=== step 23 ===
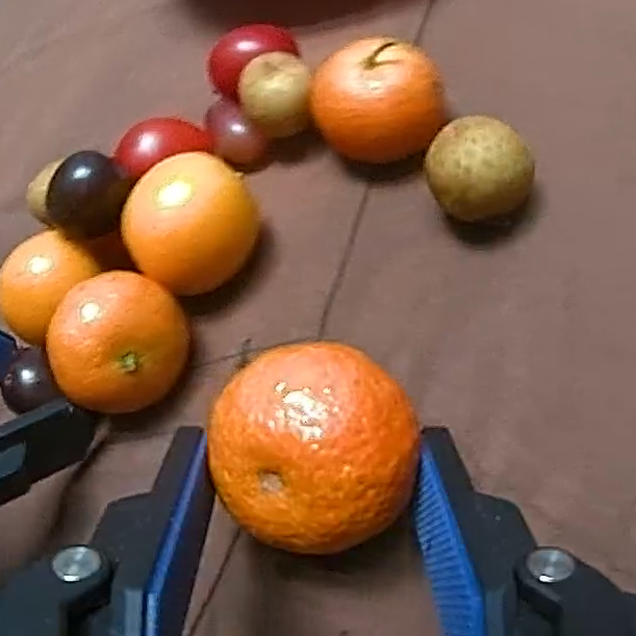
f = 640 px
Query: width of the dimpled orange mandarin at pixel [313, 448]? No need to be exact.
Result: 37 mm
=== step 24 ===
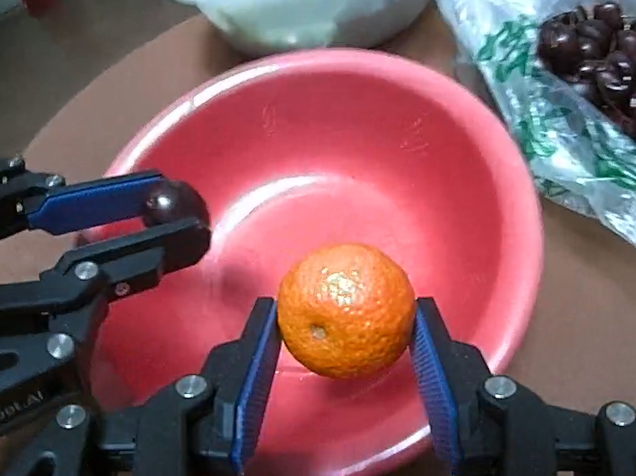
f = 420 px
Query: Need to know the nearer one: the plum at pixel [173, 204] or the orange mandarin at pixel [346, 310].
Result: the orange mandarin
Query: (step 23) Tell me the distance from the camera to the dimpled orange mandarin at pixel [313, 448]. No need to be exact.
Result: 101 mm
